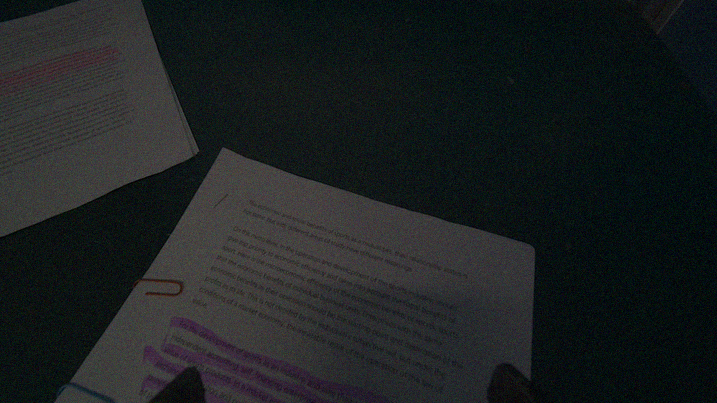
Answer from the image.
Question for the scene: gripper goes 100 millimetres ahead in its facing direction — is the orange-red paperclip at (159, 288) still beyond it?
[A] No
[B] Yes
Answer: [A]
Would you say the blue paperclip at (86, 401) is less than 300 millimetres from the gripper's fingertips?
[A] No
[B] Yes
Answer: [B]
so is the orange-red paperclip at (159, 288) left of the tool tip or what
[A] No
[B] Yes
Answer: [B]
